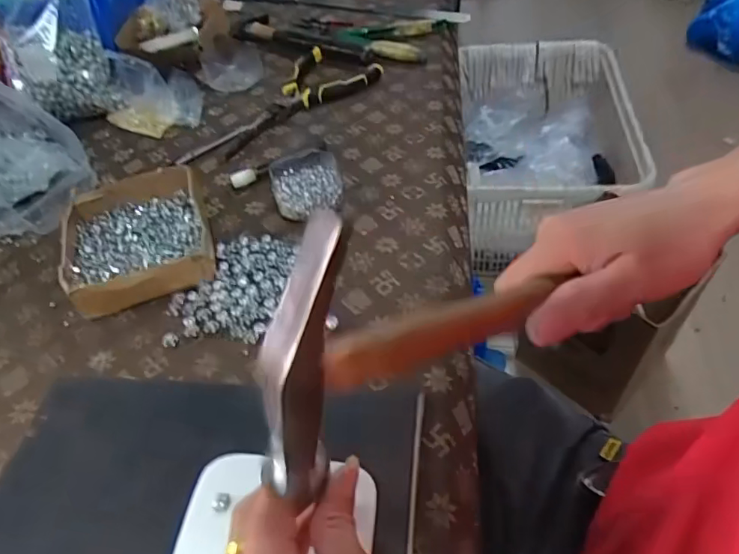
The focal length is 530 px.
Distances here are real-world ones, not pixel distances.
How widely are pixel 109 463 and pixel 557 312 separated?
1.032ft

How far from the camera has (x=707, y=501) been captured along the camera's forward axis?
0.885ft

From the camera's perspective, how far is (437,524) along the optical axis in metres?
0.338

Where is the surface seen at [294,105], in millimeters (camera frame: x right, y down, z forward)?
(-90, -208, 644)

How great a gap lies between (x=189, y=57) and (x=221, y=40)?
0.054 m

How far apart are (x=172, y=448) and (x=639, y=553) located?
314 millimetres

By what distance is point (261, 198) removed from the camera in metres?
0.562

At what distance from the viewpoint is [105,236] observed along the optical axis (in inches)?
20.22

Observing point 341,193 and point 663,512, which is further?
point 341,193

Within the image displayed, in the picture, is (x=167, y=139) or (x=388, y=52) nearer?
(x=167, y=139)

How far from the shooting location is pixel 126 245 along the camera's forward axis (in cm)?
50.6

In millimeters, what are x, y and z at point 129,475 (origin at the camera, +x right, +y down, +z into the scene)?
(-164, 136, 366)

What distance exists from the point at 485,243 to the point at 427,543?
1.052 m

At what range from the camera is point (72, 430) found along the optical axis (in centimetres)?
39.2

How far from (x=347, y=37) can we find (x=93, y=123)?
350 mm

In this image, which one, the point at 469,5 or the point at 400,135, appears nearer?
the point at 400,135

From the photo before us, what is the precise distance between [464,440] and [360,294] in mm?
150

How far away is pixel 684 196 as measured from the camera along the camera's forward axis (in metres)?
0.291

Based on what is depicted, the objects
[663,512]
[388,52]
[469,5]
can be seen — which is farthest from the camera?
[469,5]

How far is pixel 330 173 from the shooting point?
545 mm

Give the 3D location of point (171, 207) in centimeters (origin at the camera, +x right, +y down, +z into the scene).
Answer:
(-20.1, -7.1, 53.9)

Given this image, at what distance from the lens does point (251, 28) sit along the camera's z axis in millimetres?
788

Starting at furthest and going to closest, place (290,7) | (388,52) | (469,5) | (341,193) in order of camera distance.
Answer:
1. (469,5)
2. (290,7)
3. (388,52)
4. (341,193)
